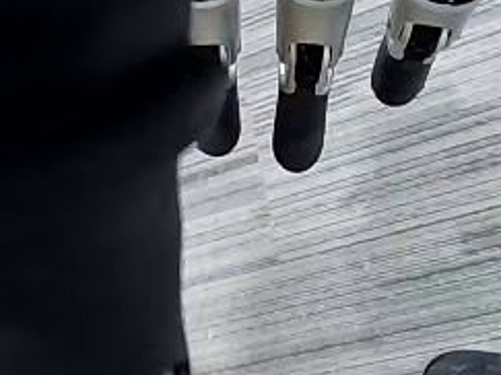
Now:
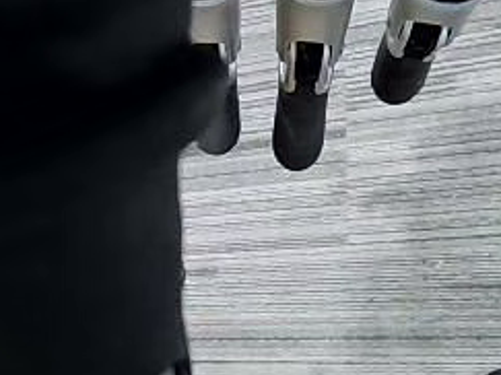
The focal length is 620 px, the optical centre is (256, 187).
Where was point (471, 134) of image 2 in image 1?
[374, 138]
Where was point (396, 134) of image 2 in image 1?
hidden
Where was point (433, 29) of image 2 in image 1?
on the gripper
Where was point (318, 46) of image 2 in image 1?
on the gripper
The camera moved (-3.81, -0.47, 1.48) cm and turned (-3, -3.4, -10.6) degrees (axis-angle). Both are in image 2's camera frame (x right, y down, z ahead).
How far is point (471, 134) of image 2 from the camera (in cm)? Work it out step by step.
Same point in image 1: (374, 138)
Lens distortion: small
Without the rotation = (374, 138) rotated by (3, 3.4, 10.6) degrees = (423, 131)
Shift in x = 423 - 471 = -48 px
Pixels from centre = 423 - 256 = 167 px
Depth = (focal length * move right - pixels from centre * move ahead) / shift = (620 * (-3.81) - 167 * 1.48) / (-48) = (-2362.2 - 247.16) / (-48) = -2609.36 / (-48) = 54.4 cm
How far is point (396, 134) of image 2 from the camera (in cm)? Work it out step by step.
Same point in image 1: hidden, so can't triangulate
Estimated depth ~ 57.7 cm
